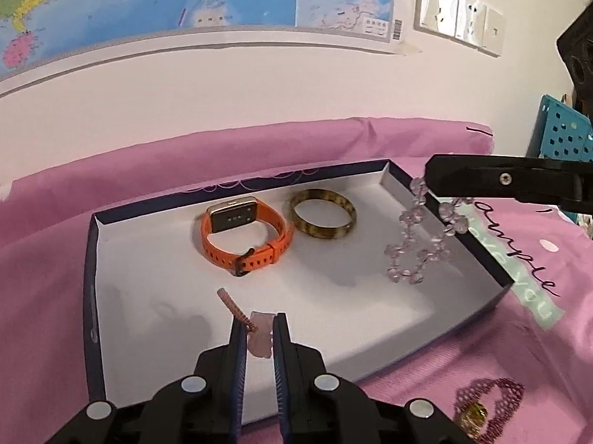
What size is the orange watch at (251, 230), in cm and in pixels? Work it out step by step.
True size ≈ 6.9 cm
Edge pixels: (203, 250), (283, 218)
Apparent size = sqrt((283 - 203)^2 + (250 - 218)^2) = 86 px
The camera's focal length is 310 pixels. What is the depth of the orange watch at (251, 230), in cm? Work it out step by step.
Depth = focal length * true size / apparent size = 310 * 6.9 / 86 = 24.9 cm
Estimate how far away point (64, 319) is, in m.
0.188
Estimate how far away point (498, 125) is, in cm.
48.1
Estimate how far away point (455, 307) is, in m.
0.204
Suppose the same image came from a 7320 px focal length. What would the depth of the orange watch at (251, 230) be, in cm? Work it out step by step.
Depth = focal length * true size / apparent size = 7320 * 6.9 / 86 = 587.3 cm
